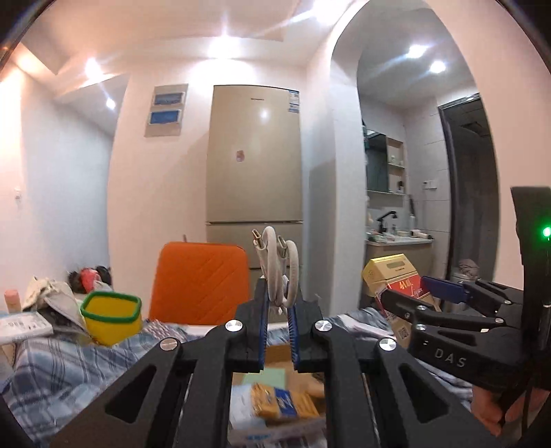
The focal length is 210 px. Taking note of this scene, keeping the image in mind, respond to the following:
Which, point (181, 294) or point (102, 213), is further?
point (102, 213)

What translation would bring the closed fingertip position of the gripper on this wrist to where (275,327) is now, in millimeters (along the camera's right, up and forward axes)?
(2, -206, 353)

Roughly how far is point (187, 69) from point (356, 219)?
1904 mm

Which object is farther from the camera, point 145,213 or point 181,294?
point 145,213

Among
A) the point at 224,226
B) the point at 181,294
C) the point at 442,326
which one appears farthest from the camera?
the point at 224,226

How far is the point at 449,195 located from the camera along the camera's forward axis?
4.774 feet

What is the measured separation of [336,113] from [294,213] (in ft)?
2.570

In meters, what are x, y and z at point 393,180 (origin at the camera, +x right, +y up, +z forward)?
(1.203, 0.499, 1.862)

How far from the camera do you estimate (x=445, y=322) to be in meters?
0.093

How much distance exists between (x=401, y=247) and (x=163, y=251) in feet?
5.115

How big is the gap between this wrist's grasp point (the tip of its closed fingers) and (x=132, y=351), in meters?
0.348

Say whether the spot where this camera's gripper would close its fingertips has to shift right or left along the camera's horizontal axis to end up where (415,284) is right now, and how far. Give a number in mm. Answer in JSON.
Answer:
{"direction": "right", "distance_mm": 135}

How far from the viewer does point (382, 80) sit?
147.4 cm

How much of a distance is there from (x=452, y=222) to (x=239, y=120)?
1.960 meters

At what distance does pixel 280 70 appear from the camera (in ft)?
5.131

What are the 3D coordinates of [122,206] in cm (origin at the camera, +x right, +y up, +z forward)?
(-121.8, 18.8, 137.4)

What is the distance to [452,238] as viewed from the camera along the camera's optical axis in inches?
57.65

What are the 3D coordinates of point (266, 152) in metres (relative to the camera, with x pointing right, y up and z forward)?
(-0.047, 0.419, 1.096)

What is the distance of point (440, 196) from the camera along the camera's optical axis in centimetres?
156.2

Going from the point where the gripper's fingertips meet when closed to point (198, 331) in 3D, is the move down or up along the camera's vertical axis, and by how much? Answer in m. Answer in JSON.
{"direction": "down", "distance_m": 0.204}

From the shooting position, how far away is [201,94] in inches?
56.54

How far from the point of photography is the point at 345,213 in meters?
1.310

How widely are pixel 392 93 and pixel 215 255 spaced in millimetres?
2313

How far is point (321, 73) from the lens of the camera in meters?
1.331

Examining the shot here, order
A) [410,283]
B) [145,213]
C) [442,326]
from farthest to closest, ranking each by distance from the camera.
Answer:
[145,213], [410,283], [442,326]

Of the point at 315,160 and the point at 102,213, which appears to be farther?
the point at 102,213

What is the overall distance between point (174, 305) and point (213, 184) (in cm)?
64.0
